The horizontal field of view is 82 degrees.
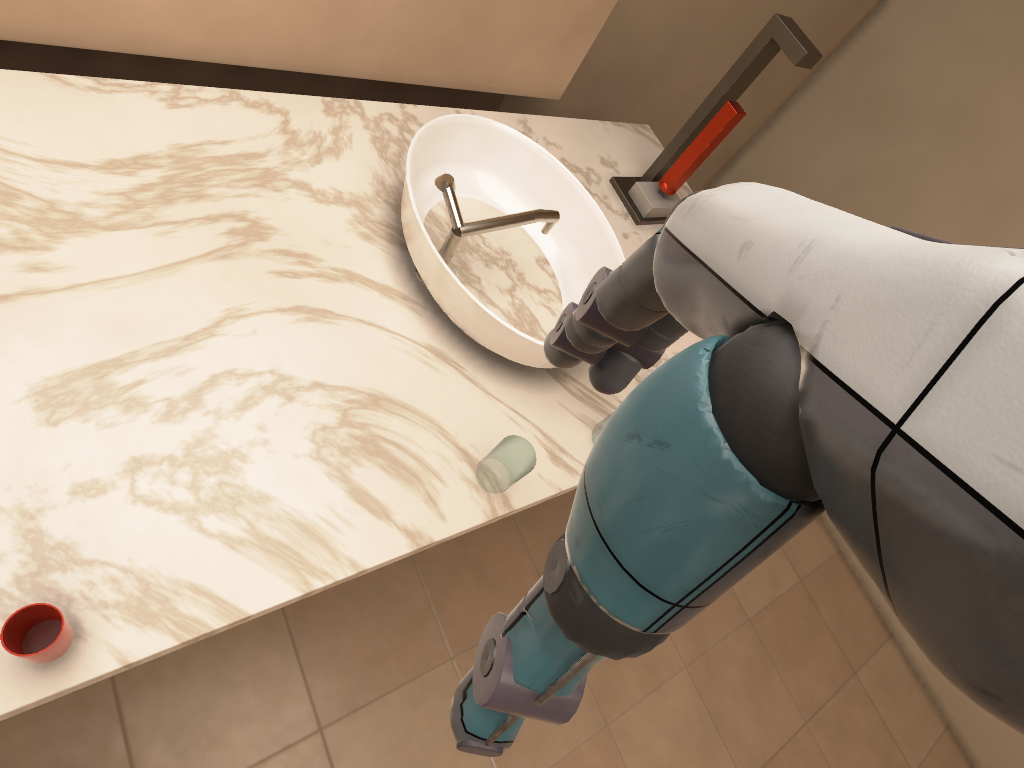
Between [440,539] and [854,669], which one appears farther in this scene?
[854,669]

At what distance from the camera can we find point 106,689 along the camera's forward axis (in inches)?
49.22

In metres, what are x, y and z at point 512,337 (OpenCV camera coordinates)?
(0.001, -0.071, 0.897)

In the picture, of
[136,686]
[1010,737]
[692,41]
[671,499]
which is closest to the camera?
[671,499]

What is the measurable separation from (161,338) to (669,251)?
801 millimetres

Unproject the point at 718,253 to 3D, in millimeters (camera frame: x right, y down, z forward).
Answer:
(41, -26, 117)

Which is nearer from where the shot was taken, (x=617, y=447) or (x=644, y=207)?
(x=617, y=447)

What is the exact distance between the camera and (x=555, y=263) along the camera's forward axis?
3.896ft

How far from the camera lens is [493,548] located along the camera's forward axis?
5.895 ft

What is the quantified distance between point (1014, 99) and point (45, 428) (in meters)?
2.504

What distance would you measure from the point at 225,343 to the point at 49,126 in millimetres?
416

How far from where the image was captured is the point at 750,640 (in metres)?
2.060

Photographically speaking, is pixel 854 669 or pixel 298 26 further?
pixel 854 669

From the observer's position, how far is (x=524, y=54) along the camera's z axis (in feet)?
4.340

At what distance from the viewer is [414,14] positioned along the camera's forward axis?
1.122 meters

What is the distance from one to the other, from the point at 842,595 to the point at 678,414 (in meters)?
2.754

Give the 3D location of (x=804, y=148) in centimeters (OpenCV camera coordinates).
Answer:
(114.1, -91.8, 229.2)

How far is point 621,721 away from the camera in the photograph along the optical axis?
1.715m

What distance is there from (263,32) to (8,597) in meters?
0.942

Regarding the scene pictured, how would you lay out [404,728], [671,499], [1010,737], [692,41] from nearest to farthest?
1. [671,499]
2. [404,728]
3. [692,41]
4. [1010,737]

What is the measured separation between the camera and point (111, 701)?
1245mm

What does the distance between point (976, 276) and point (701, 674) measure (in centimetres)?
214.4

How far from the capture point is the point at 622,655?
0.123m
